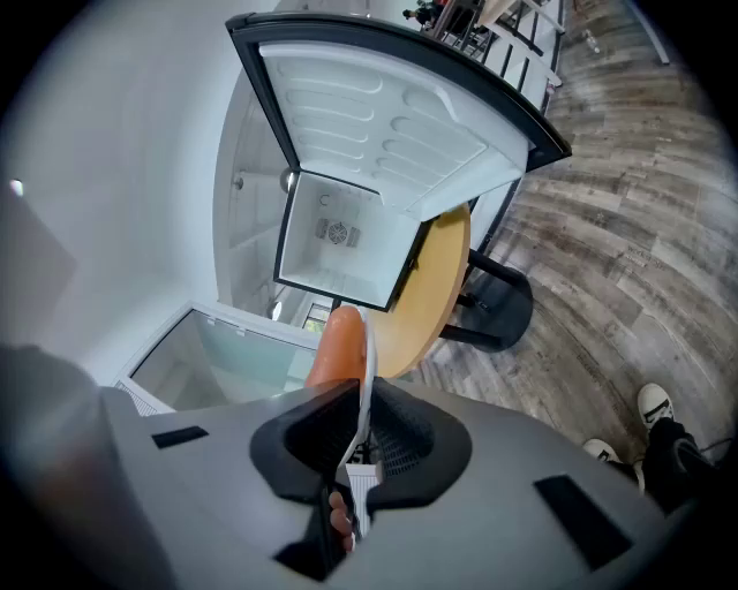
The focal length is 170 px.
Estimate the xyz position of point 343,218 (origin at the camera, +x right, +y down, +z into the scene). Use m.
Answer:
(-0.107, -0.323, 0.717)

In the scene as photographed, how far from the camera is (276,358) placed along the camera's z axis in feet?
5.190

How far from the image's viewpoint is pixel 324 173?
0.403 m

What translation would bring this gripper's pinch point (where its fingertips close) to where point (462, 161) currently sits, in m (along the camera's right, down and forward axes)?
(0.175, -0.284, 0.135)

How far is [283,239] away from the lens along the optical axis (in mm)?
541

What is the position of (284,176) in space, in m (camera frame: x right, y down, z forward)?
(-1.394, -1.943, 2.439)

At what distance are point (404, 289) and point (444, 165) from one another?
0.450 m

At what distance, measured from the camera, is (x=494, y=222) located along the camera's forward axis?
3.672 feet

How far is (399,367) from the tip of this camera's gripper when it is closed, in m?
0.455

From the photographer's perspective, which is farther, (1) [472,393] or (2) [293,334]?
(2) [293,334]

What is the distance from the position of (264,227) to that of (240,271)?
1023 mm

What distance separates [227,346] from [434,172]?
7.064 feet

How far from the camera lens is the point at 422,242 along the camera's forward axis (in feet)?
1.963

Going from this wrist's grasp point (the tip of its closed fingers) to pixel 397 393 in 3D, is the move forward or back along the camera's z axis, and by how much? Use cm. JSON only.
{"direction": "back", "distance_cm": 2.3}

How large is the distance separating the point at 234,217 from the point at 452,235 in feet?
10.439

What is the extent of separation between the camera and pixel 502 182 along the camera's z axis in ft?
0.640

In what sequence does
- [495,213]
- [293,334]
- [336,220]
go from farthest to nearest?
[293,334], [495,213], [336,220]

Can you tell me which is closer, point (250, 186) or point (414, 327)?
point (414, 327)

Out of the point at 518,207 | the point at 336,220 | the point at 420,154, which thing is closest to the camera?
the point at 420,154

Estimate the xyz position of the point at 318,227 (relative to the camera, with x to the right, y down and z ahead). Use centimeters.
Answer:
(-21.5, -28.8, 72.6)

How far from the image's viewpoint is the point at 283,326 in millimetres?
1529

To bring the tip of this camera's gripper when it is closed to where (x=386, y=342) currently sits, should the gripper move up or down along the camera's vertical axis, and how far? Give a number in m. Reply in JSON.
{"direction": "down", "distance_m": 0.146}

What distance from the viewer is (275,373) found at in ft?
5.545

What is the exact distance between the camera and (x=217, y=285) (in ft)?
4.540

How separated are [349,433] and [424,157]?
0.406 m

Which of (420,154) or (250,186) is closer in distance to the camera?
(420,154)

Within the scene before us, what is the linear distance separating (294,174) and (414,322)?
59.0cm
